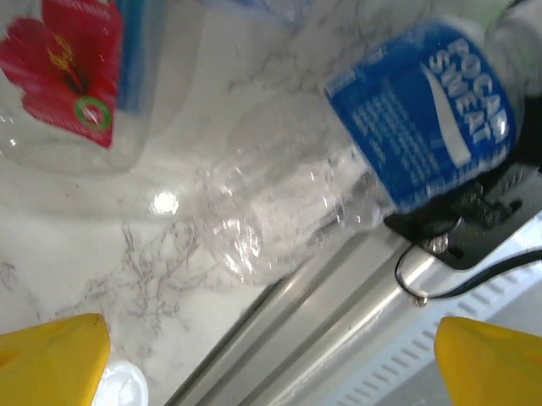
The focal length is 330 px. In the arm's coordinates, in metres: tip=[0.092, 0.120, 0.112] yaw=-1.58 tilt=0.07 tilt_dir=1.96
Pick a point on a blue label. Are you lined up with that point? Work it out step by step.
Blue label: at (424, 107)
Where the gripper would land: (285, 186)
Gap right in the picture ~ 0.047 m
Gap up in the picture ~ 0.054 m
Picture right, in the arm's axes = (cos(yaw), sin(yaw)) = (cos(-1.58), sin(-1.58)) = (-0.009, -1.000)
Picture up, in the arm's axes = (-sin(yaw), cos(yaw)) = (1.000, -0.009)
Move = gap right * picture right + gap up * picture up = 0.047 * (-0.009, -1.000) + 0.054 * (1.000, -0.009) = (0.054, -0.047) m
Goal = tip + move = (0.092, 0.120) + (0.054, -0.047) = (0.146, 0.073) m
Length of the move = sqrt(0.054**2 + (-0.047)**2) = 0.072 m
Lined up (within 0.02 m)? 0.072 >= 0.02, so no
